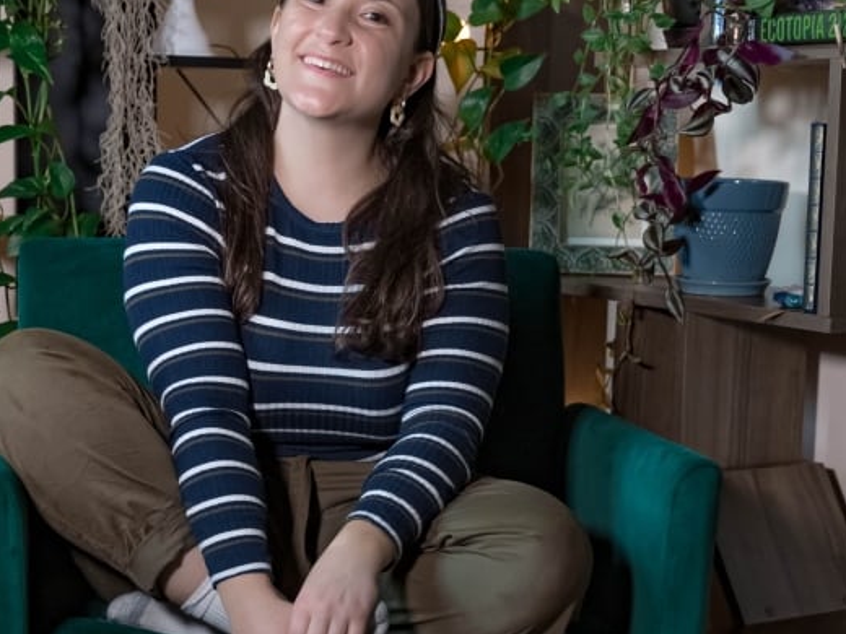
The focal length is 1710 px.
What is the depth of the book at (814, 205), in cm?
212.7
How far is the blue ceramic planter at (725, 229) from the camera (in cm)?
224.4
